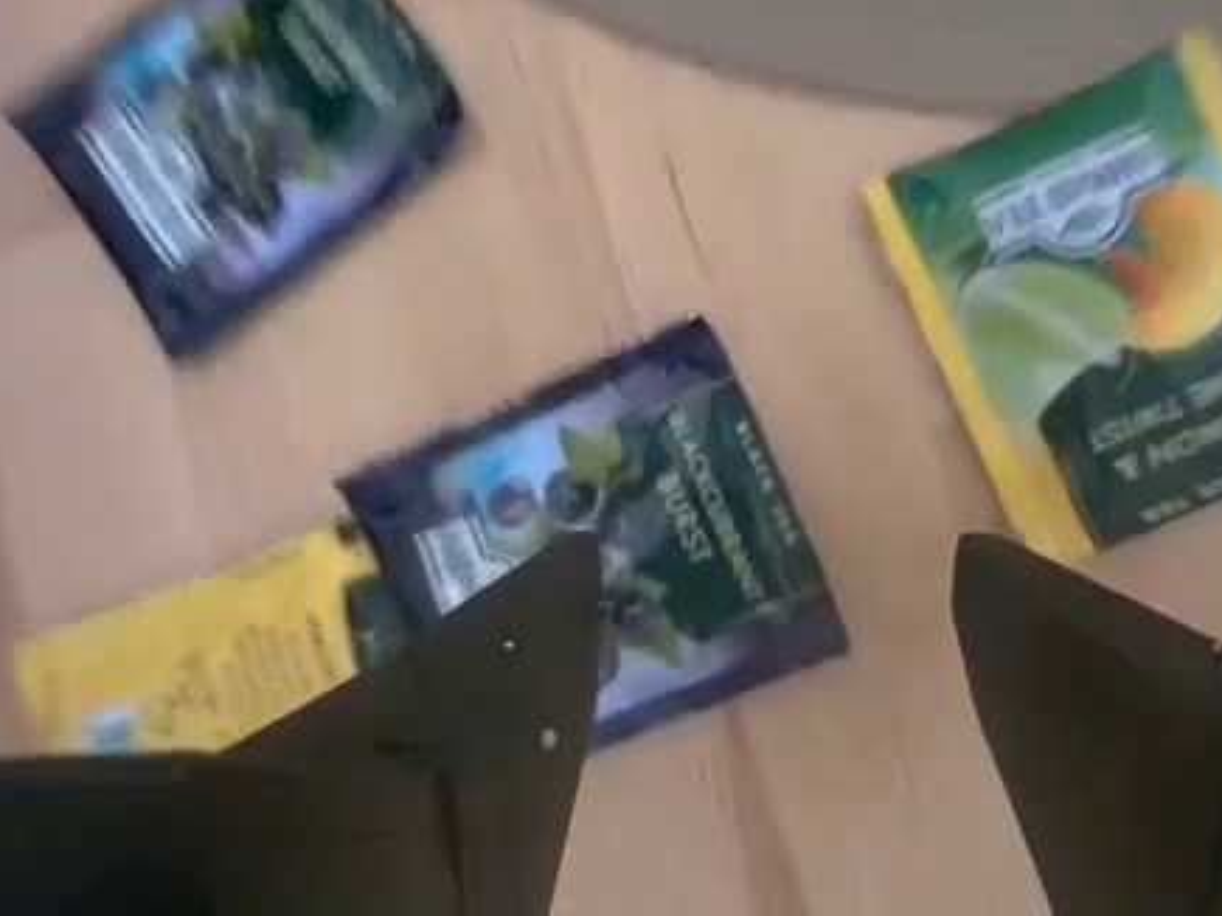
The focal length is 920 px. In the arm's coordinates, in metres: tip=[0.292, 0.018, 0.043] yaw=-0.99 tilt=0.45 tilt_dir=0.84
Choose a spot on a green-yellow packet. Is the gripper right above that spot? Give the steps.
Green-yellow packet: pixel (1133, 285)
Where the gripper would land: (801, 544)
Error right in the picture ≈ 0.058 m
Error up in the picture ≈ 0.045 m
Picture right, in the arm's axes = (cos(yaw), sin(yaw)) = (cos(-0.99), sin(-0.99)) = (0.549, -0.836)
Picture up, in the arm's axes = (-sin(yaw), cos(yaw)) = (0.836, 0.549)
Move = error right * picture right + error up * picture up = 0.058 * (0.549, -0.836) + 0.045 * (0.836, 0.549) = (0.069, -0.024) m
New position = tip + move = (0.292, 0.018) + (0.069, -0.024) = (0.361, -0.006) m
Length of the move = sqrt(0.069^2 + (-0.024)^2) = 0.073 m
Lined up (within 0.02 m)? 0.073 >= 0.02, so no
